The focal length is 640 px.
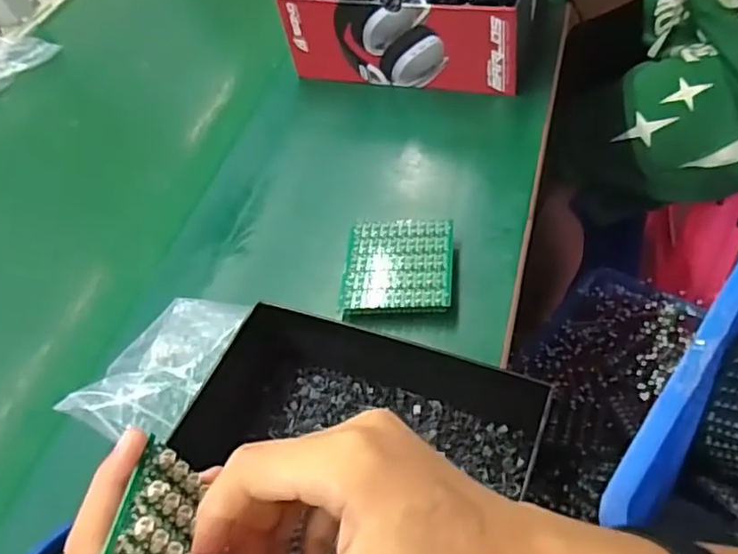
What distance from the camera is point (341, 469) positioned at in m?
0.21

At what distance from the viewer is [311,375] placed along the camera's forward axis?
412 mm

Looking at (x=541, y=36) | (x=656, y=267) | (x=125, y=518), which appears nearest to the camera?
(x=125, y=518)

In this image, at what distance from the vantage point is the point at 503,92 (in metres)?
0.64

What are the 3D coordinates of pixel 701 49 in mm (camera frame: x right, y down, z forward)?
(466, -318, 867)

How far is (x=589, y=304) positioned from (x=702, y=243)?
307 millimetres

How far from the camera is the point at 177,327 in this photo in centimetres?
49.5

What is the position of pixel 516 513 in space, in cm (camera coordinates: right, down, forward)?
(5.4, 8.7, 22.5)

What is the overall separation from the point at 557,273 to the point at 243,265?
0.61 m

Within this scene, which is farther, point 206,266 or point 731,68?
point 731,68

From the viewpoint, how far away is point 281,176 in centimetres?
62.1

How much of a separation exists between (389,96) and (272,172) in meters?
0.16

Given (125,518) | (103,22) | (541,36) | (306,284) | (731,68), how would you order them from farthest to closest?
(103,22) > (731,68) > (541,36) > (306,284) > (125,518)

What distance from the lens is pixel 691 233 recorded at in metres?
1.08

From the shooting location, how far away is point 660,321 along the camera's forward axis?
76.0 centimetres

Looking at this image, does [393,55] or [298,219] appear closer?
[298,219]

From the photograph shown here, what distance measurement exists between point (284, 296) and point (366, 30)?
0.940ft

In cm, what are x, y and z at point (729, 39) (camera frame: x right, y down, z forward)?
(49.2, -32.3, 84.0)

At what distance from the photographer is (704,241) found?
1036 millimetres

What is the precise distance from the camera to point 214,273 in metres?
0.55

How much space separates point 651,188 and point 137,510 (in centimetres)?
87.2

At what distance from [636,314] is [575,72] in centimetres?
44.0
